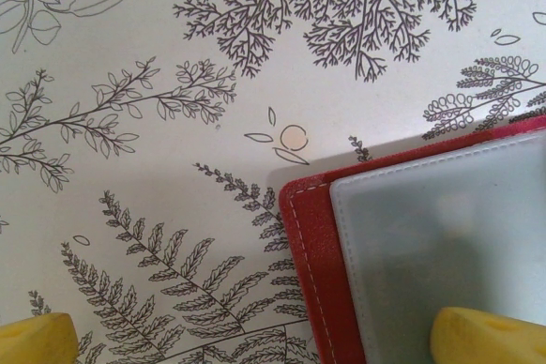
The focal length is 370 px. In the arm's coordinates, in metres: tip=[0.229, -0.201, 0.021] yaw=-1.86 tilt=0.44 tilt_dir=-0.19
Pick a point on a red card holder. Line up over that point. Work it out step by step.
Red card holder: at (305, 202)
Going straight down, the gripper lands at: (257, 313)
Gap right in the picture ≈ 0.013 m
Gap up in the picture ≈ 0.032 m
Picture right, in the arm's axes = (cos(yaw), sin(yaw)) = (cos(-1.86), sin(-1.86)) = (-0.285, -0.958)
Picture up, in the arm's axes = (-sin(yaw), cos(yaw)) = (0.958, -0.285)
Move = gap right × picture right + gap up × picture up = 0.013 × (-0.285, -0.958) + 0.032 × (0.958, -0.285) = (0.027, -0.022) m
Target = tip + move = (0.229, -0.201) + (0.027, -0.022) = (0.256, -0.223) m
Length of the move = √(0.027² + (-0.022)²) = 0.035 m
Already lined up (within 0.02 m)? 0.035 ≥ 0.02, so no
